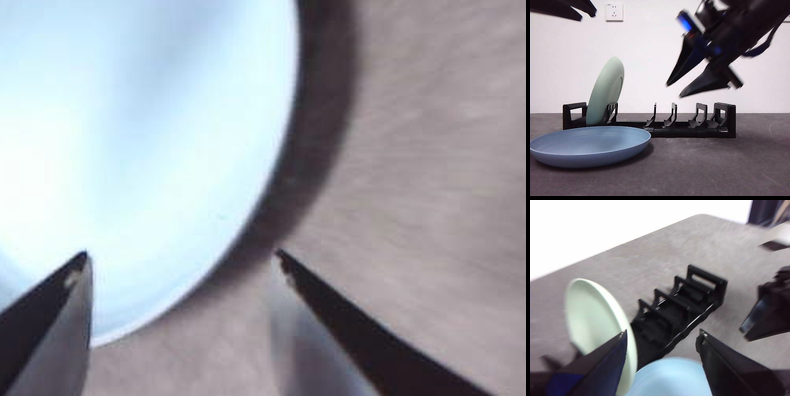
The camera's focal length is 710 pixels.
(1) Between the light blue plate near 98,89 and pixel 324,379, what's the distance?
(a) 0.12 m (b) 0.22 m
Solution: (b) 0.22 m
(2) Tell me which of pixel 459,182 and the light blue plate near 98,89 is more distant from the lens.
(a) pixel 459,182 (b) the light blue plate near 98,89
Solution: (b) the light blue plate near 98,89
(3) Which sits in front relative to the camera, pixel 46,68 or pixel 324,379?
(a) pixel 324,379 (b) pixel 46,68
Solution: (a) pixel 324,379
